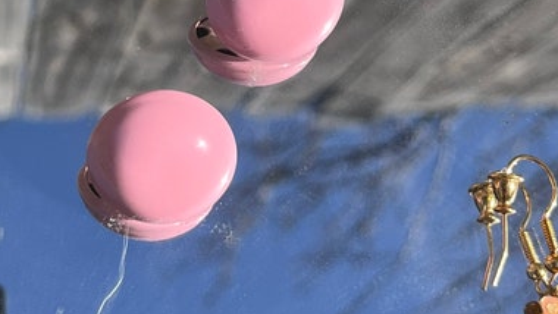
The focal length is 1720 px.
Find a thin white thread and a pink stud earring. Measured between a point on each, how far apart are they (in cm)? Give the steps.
Thin white thread: pixel (113, 288), depth ≈ 22.5 cm
Pink stud earring: pixel (157, 165), depth ≈ 21.8 cm
Offset across the image ≈ 1.8 cm
Depth offset = 22.5 - 21.8 = 0.7 cm
Distance = √(offset across the image² + depth offset²) = √(1.8² + 0.7²) = 1.9 cm
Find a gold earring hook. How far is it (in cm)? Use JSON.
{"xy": [501, 212], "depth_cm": 23.9}
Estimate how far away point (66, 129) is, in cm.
22.9
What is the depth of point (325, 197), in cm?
23.6
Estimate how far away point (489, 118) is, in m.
0.245
